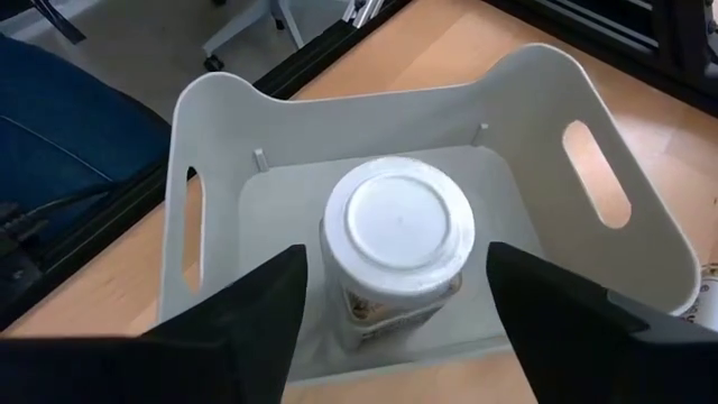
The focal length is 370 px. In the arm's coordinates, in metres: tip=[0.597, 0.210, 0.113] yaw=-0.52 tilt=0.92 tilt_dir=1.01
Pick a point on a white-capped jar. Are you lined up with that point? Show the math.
White-capped jar: at (395, 257)
Spot straight below the gripper: (393, 264)
Gap right in the image ≈ 0.000 m
Gap up in the image ≈ -0.001 m
Image right, in the arm's axes = (cos(yaw), sin(yaw)) = (cos(-0.52), sin(-0.52)) = (0.868, -0.497)
Image up, in the arm's axes = (-sin(yaw), cos(yaw)) = (0.497, 0.868)
Move = gap right × image right + gap up × image up = 0.000 × (0.868, -0.497) + (-0.001) × (0.497, 0.868) = (0.000, -0.001) m
Goal = tip + move = (0.597, 0.210) + (0.000, -0.001) = (0.597, 0.209) m
Length of the move = √(0.000² + (-0.001)²) = 0.001 m
Lined up (within 0.02 m)? 0.001 < 0.02, so yes
